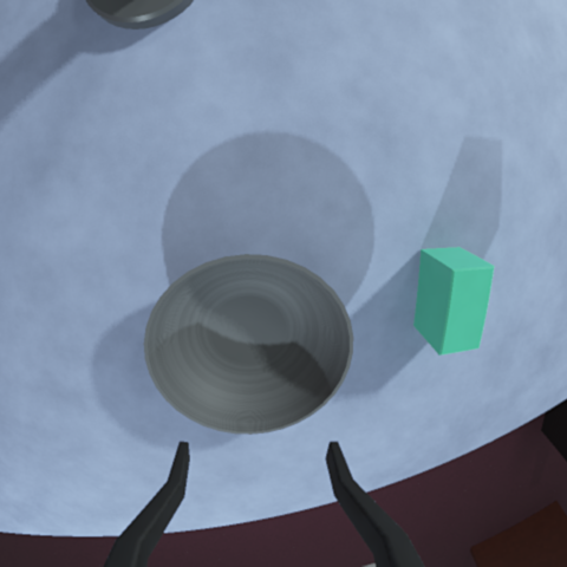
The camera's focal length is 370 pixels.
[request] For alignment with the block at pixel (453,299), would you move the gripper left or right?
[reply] Right, as far as I can tell.
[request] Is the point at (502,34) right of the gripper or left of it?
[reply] Right.
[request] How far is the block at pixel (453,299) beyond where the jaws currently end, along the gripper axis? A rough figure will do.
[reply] Approx. 0.11 m.
